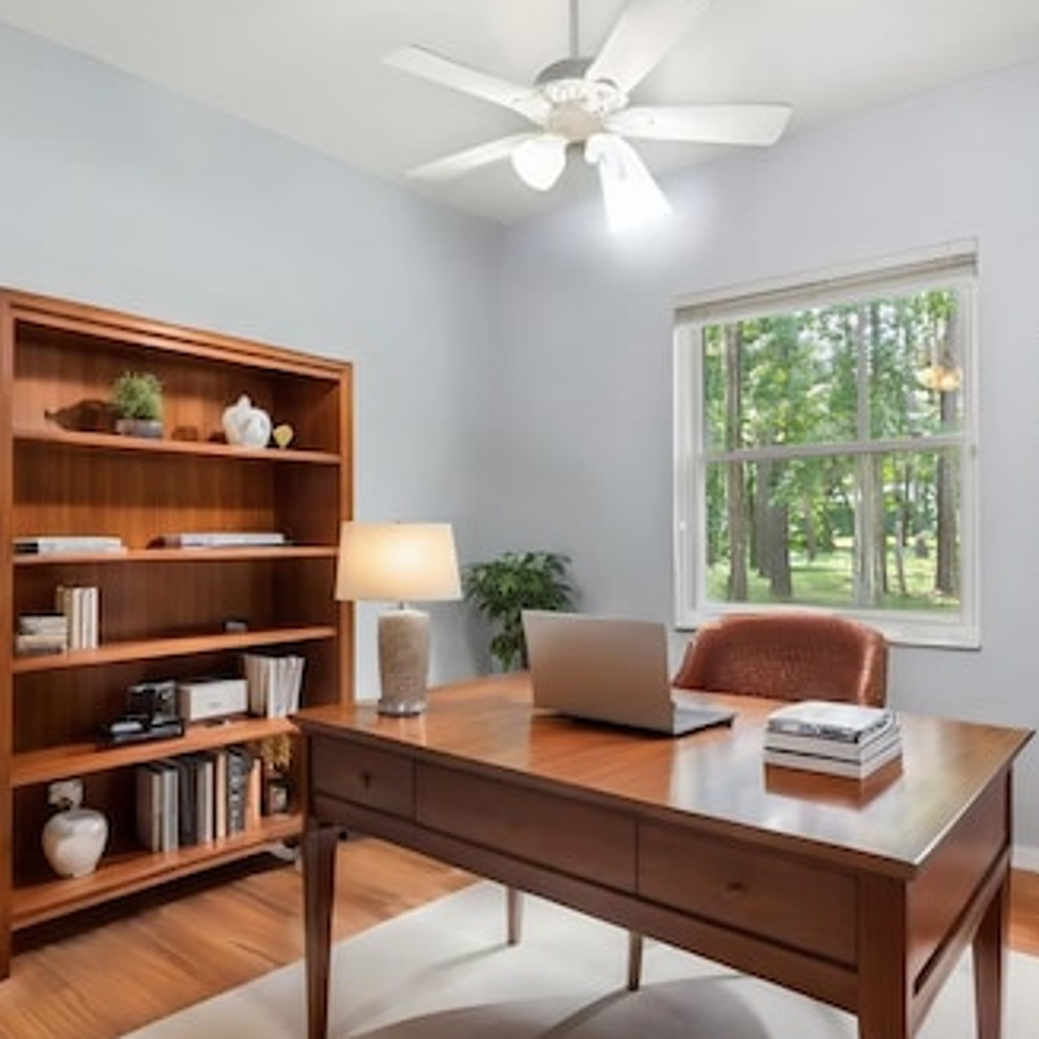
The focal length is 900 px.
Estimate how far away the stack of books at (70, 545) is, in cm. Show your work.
Edge pixels: (14, 545), (126, 545)
Physical size ≈ 33.1 cm
Size in pixels = 126 - 14 = 112 px
Depth = focal length * physical size / size in pixels = 900 * 33.1 / 112 = 266.0 cm
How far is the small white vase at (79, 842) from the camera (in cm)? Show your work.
Edge pixels: (75, 806), (75, 878)
Physical size ≈ 21.3 cm
Size in pixels = 878 - 806 = 72 px
Depth = focal length * physical size / size in pixels = 900 * 21.3 / 72 = 266.2 cm
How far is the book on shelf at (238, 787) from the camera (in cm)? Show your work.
Edge pixels: (239, 747), (241, 832)
Physical size ≈ 29.1 cm
Size in pixels = sqrt((241 - 239)^2 + (832 - 747)^2) = 85 px
Depth = focal length * physical size / size in pixels = 900 * 29.1 / 85 = 308.1 cm
